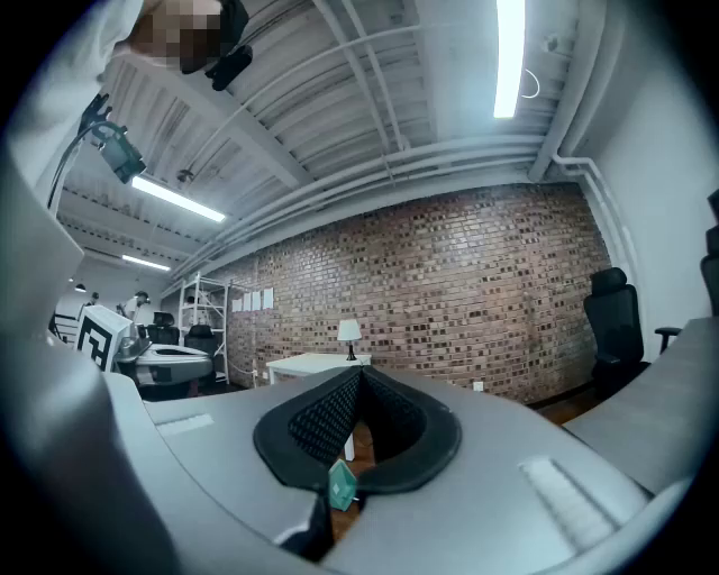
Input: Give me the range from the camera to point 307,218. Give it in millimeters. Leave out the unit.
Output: 2273
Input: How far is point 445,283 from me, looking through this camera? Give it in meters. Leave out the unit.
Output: 1.513
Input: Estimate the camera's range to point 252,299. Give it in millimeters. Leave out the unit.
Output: 2412
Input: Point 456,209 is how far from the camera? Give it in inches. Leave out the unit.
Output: 62.5
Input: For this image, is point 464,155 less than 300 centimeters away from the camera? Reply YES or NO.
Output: YES
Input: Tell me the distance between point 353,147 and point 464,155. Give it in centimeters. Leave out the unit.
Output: 119.6
